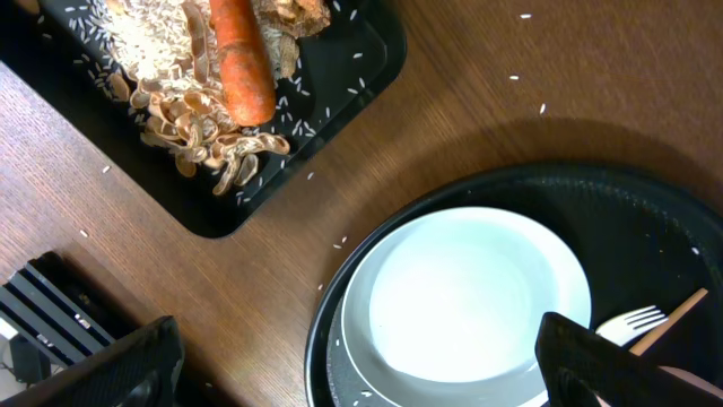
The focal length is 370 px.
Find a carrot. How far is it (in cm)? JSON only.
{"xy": [246, 79], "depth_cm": 21.9}
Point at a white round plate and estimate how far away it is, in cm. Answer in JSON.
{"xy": [458, 283], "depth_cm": 28.8}
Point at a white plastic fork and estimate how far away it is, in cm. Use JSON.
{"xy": [634, 322], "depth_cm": 29.1}
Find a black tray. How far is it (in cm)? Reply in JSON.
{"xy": [38, 55], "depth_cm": 25.1}
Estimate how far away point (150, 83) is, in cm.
24.6
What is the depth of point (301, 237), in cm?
28.8
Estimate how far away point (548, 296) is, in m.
0.29
